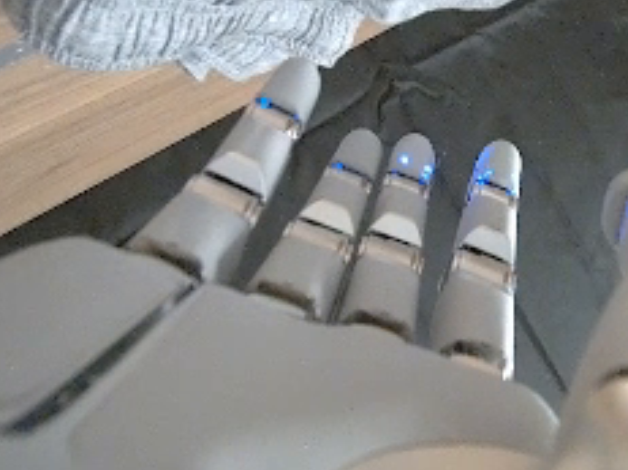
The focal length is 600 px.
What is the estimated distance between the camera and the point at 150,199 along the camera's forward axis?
0.585 m

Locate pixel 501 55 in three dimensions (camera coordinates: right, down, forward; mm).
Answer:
(220, -194, 660)

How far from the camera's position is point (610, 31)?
0.696m

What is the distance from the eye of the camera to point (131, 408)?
6.6 cm

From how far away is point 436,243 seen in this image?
1.984ft

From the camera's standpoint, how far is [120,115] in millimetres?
460

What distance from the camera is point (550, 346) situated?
60.7 centimetres

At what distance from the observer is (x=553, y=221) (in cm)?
63.0

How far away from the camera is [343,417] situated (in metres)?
0.067

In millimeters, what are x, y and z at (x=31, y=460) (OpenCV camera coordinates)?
(-24, 18, 62)

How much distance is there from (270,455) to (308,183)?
1.769 ft

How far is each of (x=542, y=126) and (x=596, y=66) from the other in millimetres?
120

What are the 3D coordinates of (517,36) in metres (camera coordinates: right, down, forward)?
(0.244, -0.219, 0.669)

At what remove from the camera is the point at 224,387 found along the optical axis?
68 mm
